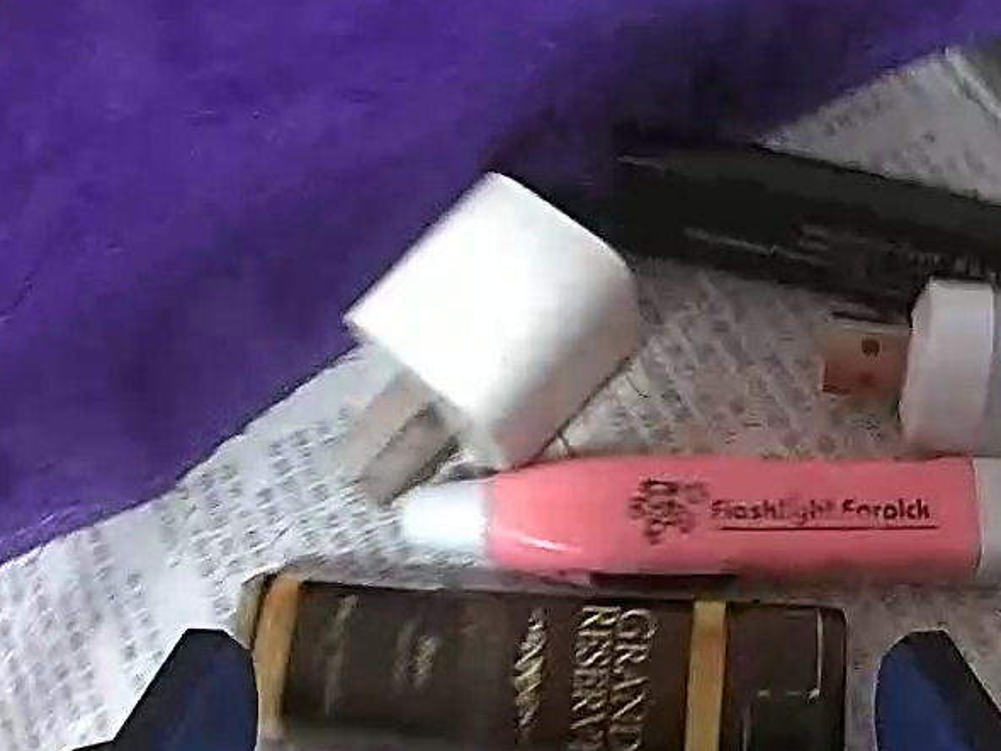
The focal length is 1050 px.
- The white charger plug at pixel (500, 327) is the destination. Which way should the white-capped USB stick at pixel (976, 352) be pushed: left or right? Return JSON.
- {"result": "left"}
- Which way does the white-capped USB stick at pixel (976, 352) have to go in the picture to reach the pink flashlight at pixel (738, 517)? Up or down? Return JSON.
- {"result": "down"}
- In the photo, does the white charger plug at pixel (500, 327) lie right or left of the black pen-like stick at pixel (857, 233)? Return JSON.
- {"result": "left"}
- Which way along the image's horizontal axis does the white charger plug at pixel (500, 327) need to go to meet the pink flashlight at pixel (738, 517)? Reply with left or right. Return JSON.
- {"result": "right"}
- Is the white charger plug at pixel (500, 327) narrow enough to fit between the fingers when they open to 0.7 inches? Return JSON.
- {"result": false}
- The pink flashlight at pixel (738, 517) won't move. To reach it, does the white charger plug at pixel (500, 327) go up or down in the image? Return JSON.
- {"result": "down"}
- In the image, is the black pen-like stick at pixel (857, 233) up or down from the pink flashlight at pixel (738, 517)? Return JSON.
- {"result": "up"}
